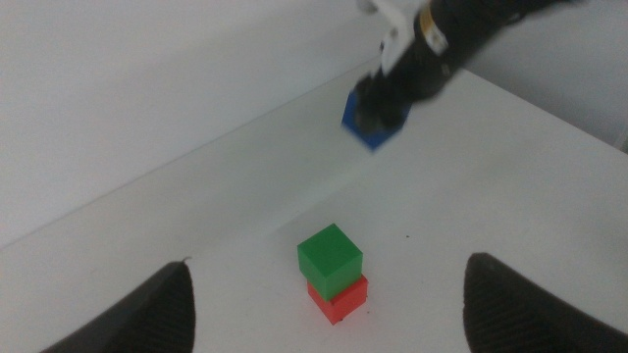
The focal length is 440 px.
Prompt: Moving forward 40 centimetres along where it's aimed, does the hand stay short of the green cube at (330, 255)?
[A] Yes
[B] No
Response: B

